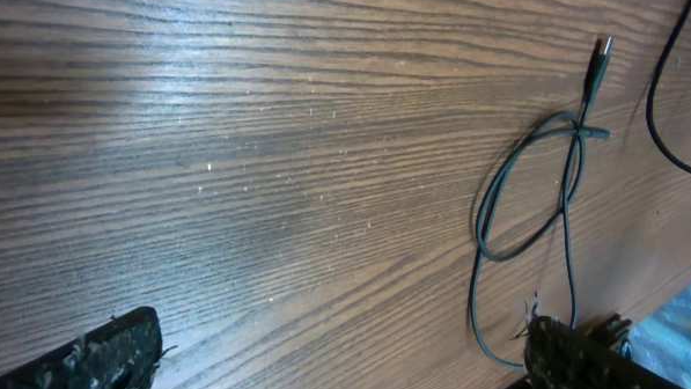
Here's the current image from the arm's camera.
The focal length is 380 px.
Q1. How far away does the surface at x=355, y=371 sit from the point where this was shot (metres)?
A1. Around 0.255 m

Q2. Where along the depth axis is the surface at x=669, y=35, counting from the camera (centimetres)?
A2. Around 34.5 cm

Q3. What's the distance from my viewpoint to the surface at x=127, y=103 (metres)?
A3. Around 0.141 m

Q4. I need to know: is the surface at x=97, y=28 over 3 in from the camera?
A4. Yes

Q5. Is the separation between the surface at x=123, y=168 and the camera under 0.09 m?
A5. No

